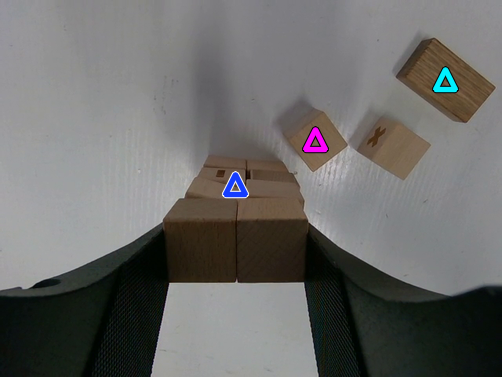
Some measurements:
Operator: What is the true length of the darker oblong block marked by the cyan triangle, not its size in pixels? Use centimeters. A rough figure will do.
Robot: I'd guess 6 cm.
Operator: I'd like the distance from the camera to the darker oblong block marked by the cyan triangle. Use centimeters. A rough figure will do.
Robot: Estimated at 21 cm.
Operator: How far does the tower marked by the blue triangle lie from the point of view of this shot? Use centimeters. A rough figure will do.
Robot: Estimated at 18 cm.
